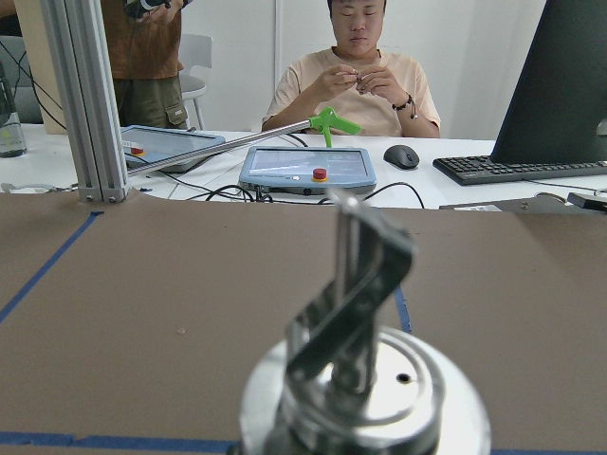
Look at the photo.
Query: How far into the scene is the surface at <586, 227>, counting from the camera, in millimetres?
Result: 634mm
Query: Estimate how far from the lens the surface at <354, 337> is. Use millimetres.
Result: 172mm
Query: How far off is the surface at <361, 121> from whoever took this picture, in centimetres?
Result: 139.2cm
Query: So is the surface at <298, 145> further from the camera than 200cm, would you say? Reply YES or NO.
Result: NO
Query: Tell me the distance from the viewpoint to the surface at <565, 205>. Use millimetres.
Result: 804mm
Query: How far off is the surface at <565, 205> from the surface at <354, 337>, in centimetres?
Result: 78.6cm
